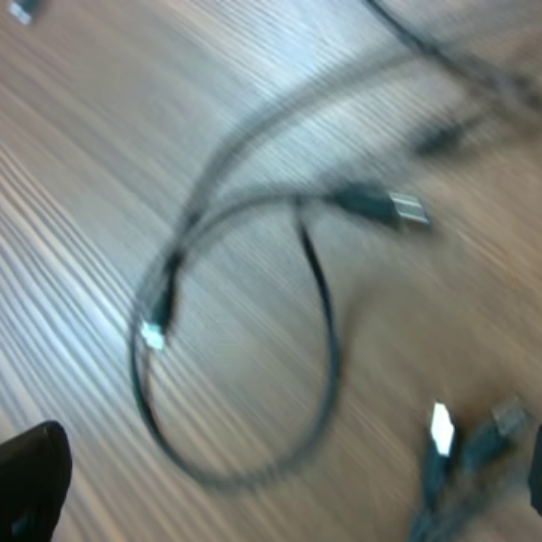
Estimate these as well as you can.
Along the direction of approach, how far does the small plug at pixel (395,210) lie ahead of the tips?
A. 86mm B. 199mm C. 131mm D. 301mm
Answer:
C
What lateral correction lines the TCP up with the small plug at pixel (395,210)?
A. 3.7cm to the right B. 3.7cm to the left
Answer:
A
